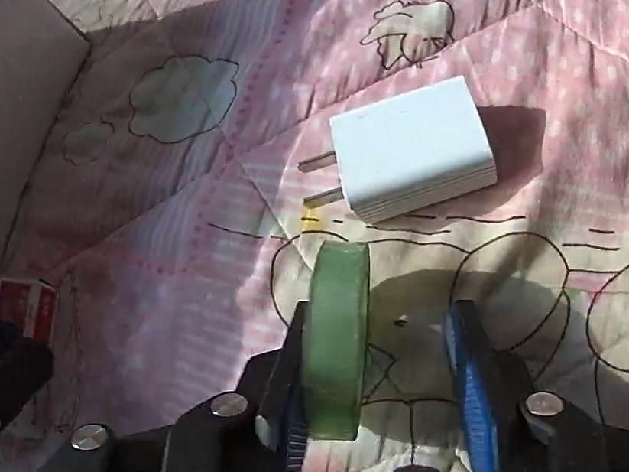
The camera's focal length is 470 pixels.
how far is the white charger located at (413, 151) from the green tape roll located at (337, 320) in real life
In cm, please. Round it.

5 cm

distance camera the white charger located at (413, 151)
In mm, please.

128 mm

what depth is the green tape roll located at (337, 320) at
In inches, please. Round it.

4 in

